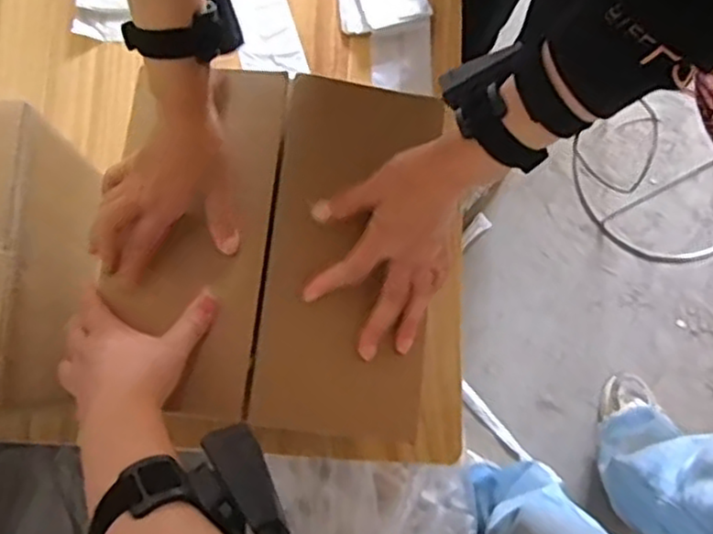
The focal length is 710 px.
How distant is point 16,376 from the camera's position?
1.804 ft

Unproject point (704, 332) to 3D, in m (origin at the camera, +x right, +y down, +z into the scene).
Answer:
(0.627, 0.114, 1.352)

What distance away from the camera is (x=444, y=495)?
44.76 inches

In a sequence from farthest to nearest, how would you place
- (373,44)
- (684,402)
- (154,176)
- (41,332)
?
1. (684,402)
2. (373,44)
3. (41,332)
4. (154,176)

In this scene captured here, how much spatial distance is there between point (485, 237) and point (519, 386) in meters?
0.27

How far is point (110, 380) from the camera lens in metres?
0.47

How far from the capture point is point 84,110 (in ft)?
2.75

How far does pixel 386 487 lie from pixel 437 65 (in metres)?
0.61

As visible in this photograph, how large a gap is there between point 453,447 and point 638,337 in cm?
66.4

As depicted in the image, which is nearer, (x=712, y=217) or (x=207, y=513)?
(x=207, y=513)

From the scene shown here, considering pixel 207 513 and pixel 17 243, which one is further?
pixel 17 243

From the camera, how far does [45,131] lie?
606mm

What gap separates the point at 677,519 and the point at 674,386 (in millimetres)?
458

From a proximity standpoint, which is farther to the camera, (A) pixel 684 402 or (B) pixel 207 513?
(A) pixel 684 402

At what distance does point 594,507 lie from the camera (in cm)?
131.5

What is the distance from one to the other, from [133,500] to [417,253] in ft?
0.87

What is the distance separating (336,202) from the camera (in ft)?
1.79

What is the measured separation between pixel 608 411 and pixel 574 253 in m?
0.28

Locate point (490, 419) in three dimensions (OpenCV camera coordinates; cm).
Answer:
(23.3, 26.4, 130.1)

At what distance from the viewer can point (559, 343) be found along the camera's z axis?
132.9 centimetres

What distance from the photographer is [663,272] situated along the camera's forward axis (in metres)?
1.36

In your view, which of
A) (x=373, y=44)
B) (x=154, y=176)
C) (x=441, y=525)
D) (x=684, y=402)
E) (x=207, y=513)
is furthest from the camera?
(x=684, y=402)

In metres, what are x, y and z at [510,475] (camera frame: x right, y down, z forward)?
(0.247, 0.337, 1.217)
